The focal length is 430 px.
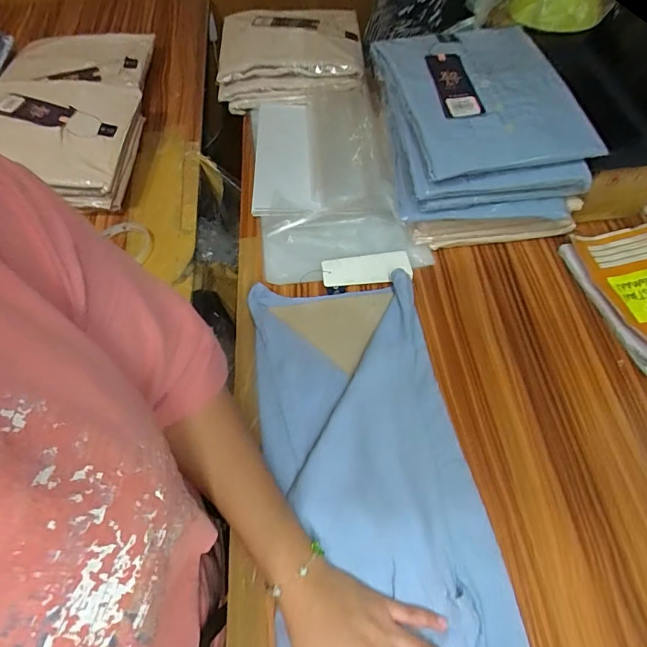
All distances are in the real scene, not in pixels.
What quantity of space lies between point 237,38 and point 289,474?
28.91 inches

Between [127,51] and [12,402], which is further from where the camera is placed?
[127,51]

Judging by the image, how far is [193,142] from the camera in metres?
0.743

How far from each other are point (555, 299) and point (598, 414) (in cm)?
15.3

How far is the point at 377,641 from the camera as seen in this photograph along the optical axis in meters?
0.353

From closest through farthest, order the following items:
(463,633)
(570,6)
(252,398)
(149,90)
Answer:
(463,633) → (252,398) → (570,6) → (149,90)

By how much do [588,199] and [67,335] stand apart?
65.1 centimetres

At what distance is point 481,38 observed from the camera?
0.602m

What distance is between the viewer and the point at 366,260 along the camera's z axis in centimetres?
60.4

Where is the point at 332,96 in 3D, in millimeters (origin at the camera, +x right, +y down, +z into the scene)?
(16, -390, 745)

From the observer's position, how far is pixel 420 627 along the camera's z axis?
0.375 metres

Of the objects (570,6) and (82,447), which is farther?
(570,6)

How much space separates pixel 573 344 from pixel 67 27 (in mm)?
1347

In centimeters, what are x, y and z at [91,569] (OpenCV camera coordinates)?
(-9.9, 10.6, 18.6)

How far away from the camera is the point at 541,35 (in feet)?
2.117

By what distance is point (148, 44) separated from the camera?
2.737 ft

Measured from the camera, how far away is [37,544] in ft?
0.551

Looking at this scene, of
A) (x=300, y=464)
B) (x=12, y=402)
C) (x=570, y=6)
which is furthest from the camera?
(x=570, y=6)

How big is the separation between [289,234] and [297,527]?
40.1cm

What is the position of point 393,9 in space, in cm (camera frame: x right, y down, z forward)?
(11.6, -51.9, 71.5)

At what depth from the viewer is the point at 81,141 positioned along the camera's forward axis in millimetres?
636

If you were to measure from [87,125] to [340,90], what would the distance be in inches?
16.68

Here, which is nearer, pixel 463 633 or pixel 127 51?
pixel 463 633
